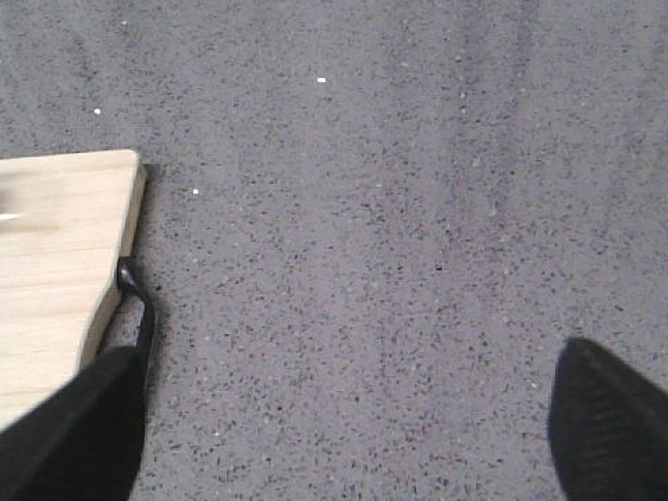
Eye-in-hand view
Using depth, how far is the spot at pixel x=473, y=408 from the spot at pixel x=486, y=71? They're about 25.4 centimeters apart.
Using depth, how far is the spot at pixel x=35, y=145 from the spot at pixel x=152, y=468? They're about 24.8 centimeters apart.
Using depth, how far is the spot at pixel x=408, y=329 from the spot at pixel x=142, y=178? They're about 18.7 centimeters apart.
How far from the camera would you say the spot at pixel x=35, y=145 is? 45.2 centimeters, roughly.
Depth of the spot at pixel x=408, y=329 from the viewer? That's 33.8 centimeters.
